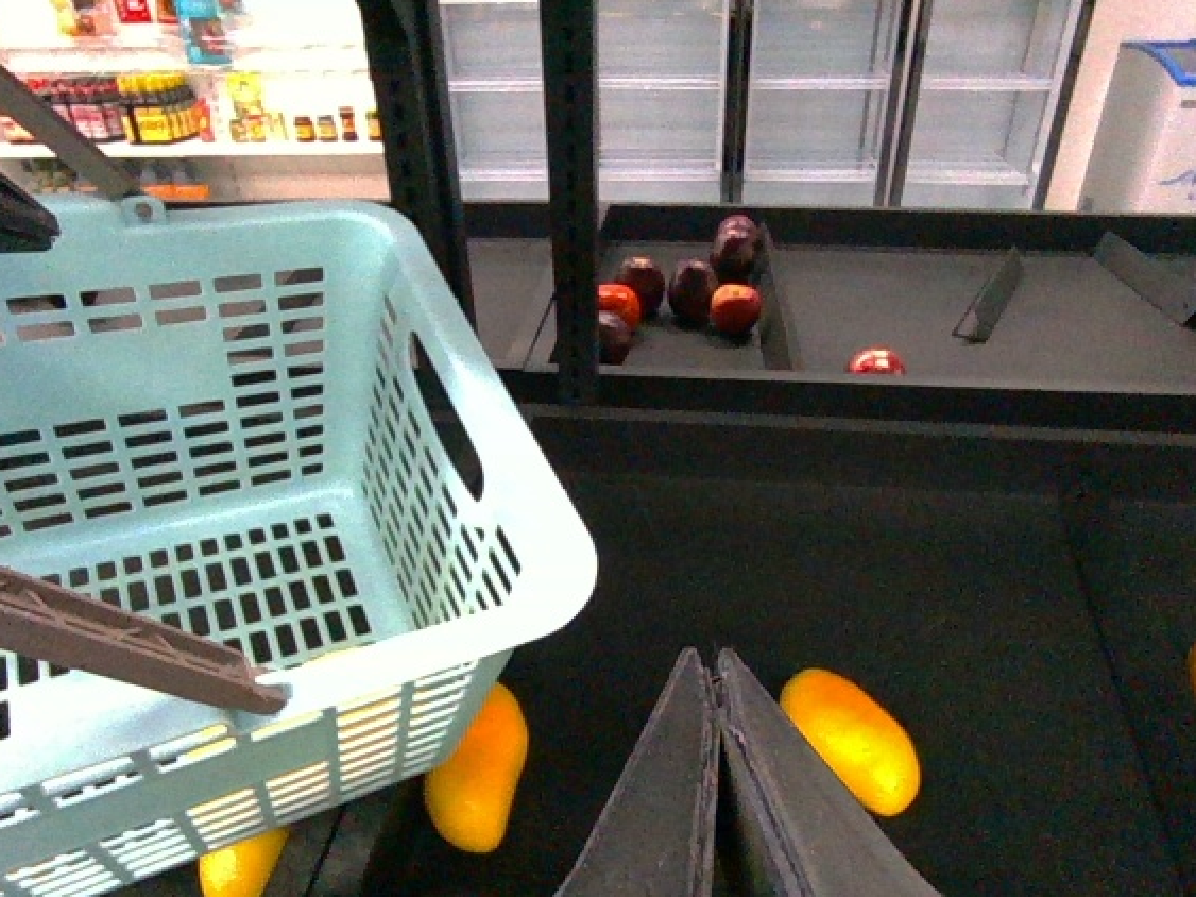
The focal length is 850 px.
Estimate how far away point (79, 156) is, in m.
0.370
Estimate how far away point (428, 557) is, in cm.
43.7
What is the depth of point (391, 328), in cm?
44.9
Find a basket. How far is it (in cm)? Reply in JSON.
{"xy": [544, 568], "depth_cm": 31.0}
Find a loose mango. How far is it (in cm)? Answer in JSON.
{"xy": [852, 740], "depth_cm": 56.8}
